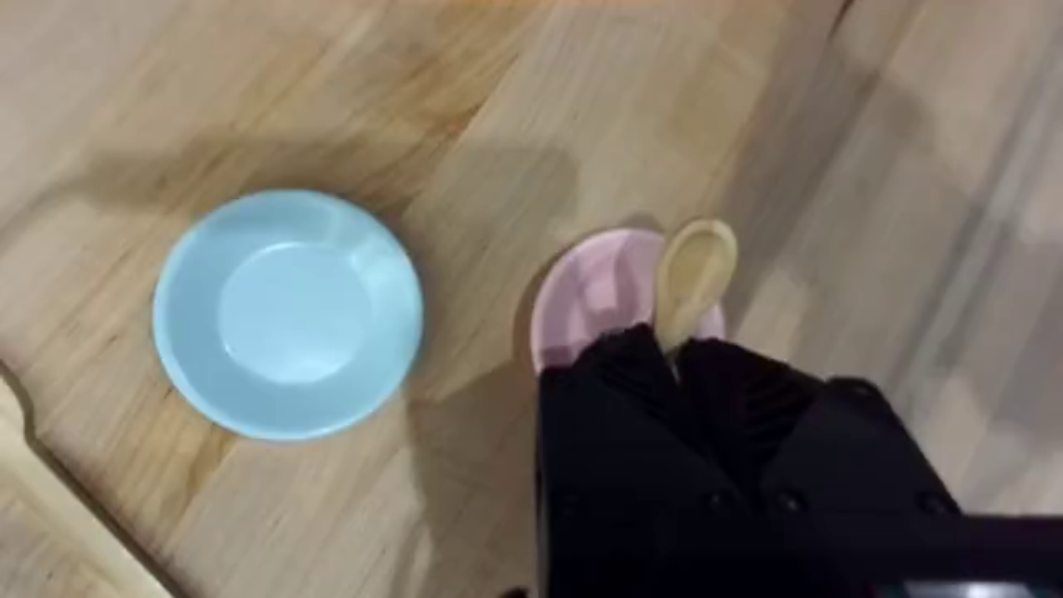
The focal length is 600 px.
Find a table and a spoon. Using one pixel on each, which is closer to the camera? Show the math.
Table: pixel (497, 100), depth ≈ 22.2 cm
Spoon: pixel (695, 273), depth ≈ 19.8 cm
Compare the depths: 19.8 < 22.2
Closer: spoon
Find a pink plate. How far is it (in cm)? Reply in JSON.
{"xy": [585, 299], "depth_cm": 21.9}
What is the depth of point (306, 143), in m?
0.20
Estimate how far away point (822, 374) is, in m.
0.27
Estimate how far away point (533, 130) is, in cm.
22.6
